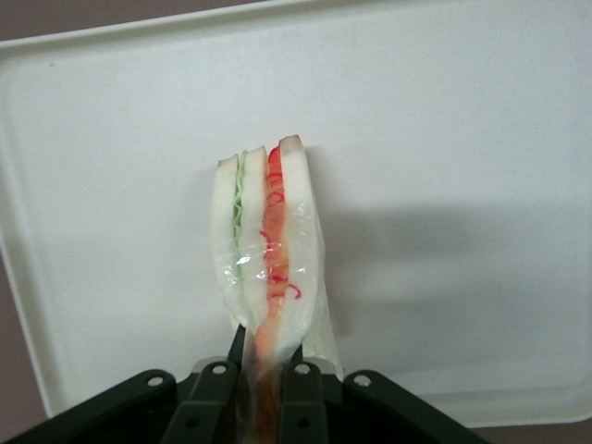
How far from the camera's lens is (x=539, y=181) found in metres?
0.210

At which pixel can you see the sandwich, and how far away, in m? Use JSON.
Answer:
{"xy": [264, 251], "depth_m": 0.141}

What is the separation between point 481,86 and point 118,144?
21.8cm

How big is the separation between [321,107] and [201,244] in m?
0.113

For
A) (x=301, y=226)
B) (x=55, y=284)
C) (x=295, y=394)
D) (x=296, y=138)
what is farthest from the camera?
(x=55, y=284)

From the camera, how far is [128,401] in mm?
100

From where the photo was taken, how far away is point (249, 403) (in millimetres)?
123

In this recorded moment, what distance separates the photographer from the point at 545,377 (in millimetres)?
232

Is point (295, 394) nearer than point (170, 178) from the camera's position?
Yes

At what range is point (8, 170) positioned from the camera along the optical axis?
22.7cm

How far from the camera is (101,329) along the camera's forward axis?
0.246 m

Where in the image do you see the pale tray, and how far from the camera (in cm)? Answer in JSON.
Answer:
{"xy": [445, 139], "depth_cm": 20.9}

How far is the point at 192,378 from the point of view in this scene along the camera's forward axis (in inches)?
4.68

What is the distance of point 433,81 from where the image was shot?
20.3 cm

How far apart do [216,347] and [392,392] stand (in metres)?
0.165

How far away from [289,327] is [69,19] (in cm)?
22.1

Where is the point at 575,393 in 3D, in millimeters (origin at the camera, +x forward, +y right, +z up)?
(233, 180, -109)

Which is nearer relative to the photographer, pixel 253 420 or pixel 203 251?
pixel 253 420

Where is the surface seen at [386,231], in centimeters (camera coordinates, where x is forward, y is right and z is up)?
(22.1, 5.4, -0.3)
